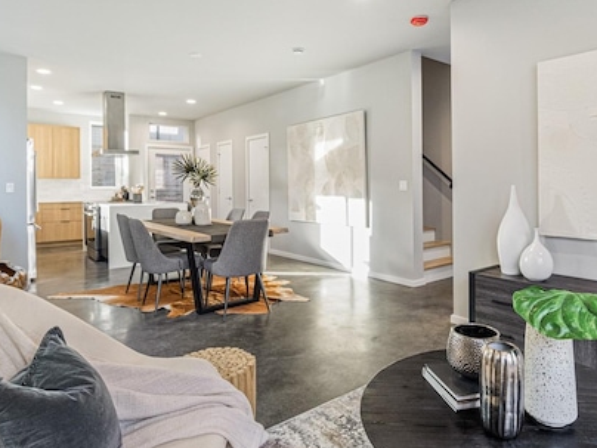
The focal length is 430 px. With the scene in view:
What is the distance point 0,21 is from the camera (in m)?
4.20

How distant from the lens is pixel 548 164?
2.68 m

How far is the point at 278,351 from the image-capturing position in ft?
10.5

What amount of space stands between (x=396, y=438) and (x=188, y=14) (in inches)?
150

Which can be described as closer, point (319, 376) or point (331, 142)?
point (319, 376)

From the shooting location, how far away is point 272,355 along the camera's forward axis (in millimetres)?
3131

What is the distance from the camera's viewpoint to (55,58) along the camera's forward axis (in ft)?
17.7

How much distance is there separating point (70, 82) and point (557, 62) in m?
6.55

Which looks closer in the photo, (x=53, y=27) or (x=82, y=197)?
(x=53, y=27)

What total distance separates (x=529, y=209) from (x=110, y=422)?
2757 mm

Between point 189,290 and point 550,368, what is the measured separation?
4391 mm

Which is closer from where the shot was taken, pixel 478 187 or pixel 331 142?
pixel 478 187

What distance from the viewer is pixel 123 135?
741 centimetres

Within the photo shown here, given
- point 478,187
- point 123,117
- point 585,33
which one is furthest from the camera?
point 123,117

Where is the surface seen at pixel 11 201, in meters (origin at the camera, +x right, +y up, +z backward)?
(-3.26, 0.28, -5.40)

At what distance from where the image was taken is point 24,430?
3.62 feet

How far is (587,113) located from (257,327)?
2.95m

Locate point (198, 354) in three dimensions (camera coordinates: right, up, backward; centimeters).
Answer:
(-47, -62, -221)

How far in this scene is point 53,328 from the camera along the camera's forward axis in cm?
153

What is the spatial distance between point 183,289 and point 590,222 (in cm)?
406

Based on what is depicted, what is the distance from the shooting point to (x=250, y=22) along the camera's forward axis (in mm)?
4003

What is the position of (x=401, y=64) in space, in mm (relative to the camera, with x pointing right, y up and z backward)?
(1209, 1868, -4743)

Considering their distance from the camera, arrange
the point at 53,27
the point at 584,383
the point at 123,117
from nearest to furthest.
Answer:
1. the point at 584,383
2. the point at 53,27
3. the point at 123,117
